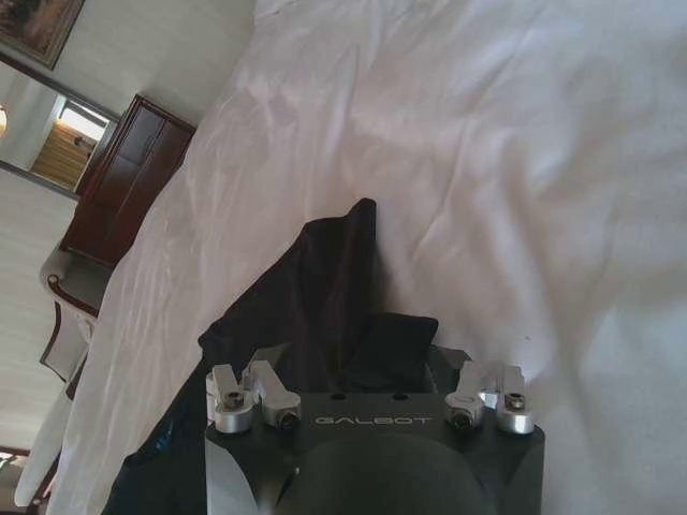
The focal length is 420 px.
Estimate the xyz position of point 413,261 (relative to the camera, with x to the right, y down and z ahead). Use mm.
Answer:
(50, 0, 280)

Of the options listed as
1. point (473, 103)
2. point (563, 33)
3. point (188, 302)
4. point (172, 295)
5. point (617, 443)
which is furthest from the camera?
point (172, 295)

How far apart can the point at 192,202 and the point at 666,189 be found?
88.5 centimetres

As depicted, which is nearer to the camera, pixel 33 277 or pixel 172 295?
pixel 172 295

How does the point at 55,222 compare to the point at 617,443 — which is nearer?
the point at 617,443

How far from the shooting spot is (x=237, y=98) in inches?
40.37

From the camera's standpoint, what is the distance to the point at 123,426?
60.4cm

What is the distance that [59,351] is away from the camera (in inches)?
131.18

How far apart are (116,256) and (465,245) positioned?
310.3 centimetres

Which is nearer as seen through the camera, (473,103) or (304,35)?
(473,103)

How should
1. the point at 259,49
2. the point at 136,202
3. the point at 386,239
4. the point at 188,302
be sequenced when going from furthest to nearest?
the point at 136,202, the point at 259,49, the point at 188,302, the point at 386,239

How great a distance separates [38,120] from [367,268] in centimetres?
336.9

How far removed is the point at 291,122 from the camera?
22.78 inches

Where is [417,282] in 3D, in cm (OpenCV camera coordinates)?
(5.1, 1.4, 27.3)

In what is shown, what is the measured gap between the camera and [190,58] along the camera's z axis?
3.01 m

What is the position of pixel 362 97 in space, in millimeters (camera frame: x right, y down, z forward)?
(24, -166, 427)

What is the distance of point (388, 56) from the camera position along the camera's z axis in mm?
403

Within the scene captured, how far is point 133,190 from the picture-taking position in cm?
278.2

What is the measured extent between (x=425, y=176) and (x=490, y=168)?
0.06m

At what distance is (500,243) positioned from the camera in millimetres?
226

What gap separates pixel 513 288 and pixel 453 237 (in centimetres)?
5.6

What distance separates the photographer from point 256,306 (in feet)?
1.32

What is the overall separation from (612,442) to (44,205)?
3660mm
